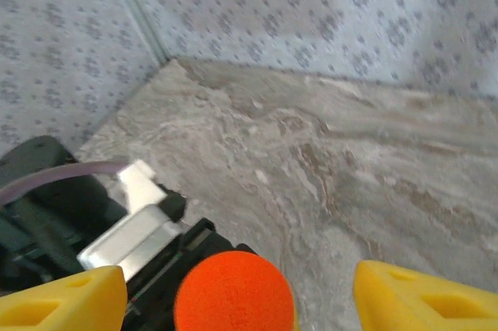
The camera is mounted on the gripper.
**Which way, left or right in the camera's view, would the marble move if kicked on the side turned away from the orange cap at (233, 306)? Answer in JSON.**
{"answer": "left"}

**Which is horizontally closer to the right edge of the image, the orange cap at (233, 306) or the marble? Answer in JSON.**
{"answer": "the marble"}

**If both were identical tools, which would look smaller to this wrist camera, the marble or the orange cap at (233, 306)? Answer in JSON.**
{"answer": "the marble"}

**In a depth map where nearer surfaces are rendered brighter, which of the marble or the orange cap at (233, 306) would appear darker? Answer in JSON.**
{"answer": "the marble"}

